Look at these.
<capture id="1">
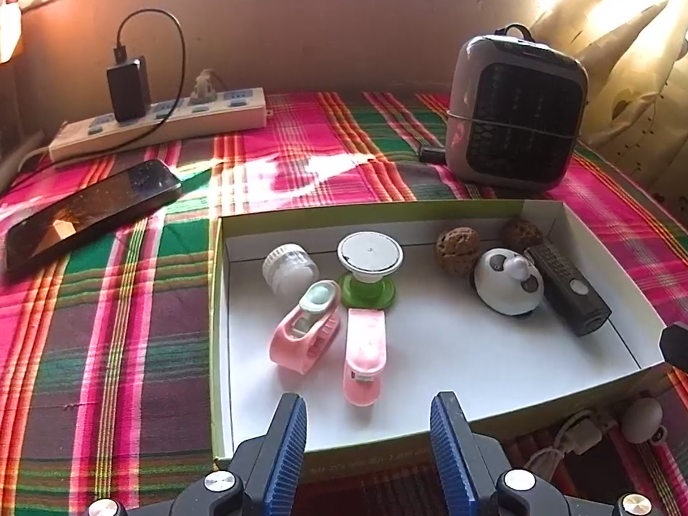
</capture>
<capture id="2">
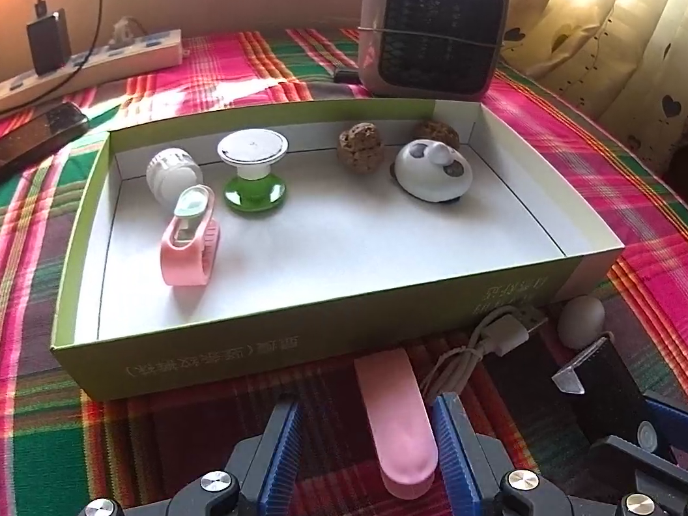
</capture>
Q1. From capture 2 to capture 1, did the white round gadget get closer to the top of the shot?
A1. no

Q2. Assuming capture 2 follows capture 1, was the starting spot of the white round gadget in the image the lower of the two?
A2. yes

